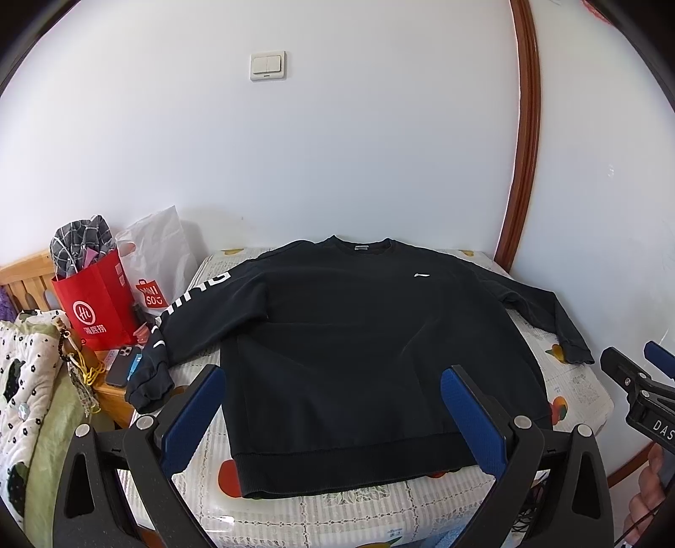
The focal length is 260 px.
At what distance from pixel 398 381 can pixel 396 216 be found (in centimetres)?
53.1

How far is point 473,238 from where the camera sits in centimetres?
80.2

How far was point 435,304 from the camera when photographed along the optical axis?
1.689 ft

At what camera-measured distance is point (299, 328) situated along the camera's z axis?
0.441 metres

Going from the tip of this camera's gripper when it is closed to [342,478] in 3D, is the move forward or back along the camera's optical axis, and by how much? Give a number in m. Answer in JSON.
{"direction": "forward", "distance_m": 0.107}

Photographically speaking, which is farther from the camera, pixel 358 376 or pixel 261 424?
pixel 358 376

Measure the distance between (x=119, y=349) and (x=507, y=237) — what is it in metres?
1.334

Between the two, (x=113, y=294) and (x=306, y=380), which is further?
(x=113, y=294)

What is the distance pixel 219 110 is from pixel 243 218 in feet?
1.050

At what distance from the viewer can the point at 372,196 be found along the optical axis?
2.266 feet

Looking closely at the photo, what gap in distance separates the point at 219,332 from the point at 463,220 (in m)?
0.783

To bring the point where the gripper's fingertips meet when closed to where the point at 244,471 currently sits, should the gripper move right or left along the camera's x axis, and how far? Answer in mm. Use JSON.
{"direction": "left", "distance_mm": 99}

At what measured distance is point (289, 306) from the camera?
490 millimetres

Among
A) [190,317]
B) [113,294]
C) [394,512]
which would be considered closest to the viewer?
[394,512]

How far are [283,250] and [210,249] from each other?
245mm

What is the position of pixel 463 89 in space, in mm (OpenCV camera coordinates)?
(384, -602, 518)

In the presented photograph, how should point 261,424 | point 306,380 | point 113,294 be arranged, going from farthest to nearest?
point 113,294 → point 306,380 → point 261,424

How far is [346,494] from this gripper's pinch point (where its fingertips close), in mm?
220

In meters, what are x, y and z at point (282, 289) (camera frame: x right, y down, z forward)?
(-0.106, -0.006, 0.528)

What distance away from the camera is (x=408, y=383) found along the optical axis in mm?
342

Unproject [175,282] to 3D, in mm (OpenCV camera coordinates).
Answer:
(-440, -29, 628)

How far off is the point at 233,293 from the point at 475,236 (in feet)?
2.575

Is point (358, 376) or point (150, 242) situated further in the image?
point (150, 242)

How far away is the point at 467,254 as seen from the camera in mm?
781

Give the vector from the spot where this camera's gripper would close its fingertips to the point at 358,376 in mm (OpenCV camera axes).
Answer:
(36, 85, 225)

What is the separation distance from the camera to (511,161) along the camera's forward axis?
2.144ft

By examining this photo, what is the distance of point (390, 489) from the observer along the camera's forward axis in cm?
23.4
